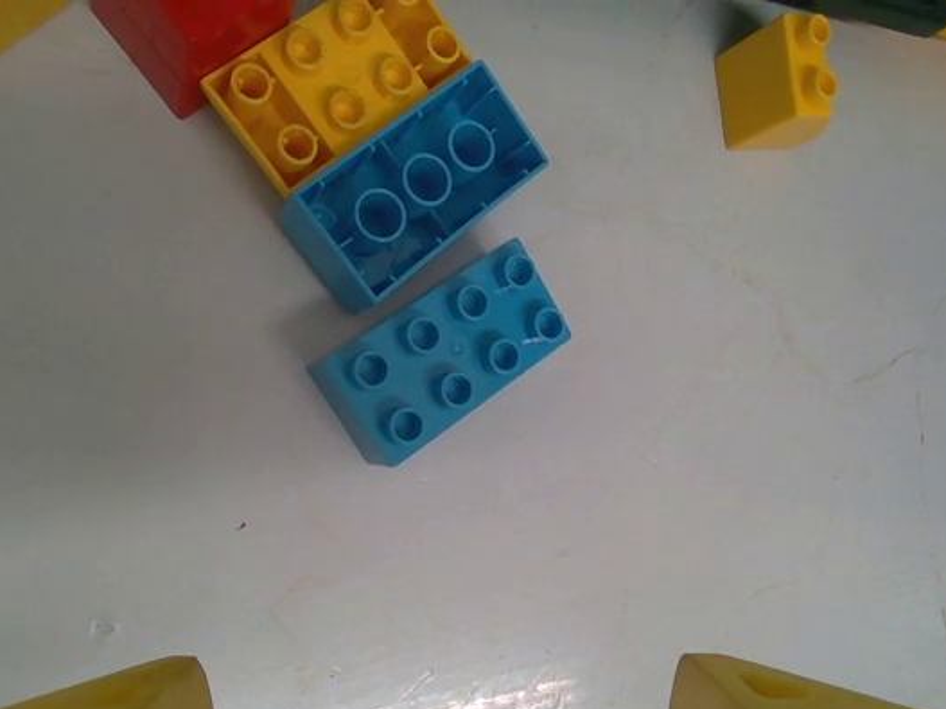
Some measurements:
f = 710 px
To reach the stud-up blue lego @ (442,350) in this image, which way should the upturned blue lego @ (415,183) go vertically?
Down
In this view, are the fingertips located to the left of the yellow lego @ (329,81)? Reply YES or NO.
NO
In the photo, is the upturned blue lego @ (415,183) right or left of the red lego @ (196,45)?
Right
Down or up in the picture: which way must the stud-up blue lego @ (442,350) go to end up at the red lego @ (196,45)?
Up
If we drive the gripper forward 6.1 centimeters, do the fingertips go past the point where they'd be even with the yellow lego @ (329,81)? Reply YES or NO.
NO
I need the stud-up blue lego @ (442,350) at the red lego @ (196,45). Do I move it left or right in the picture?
Left
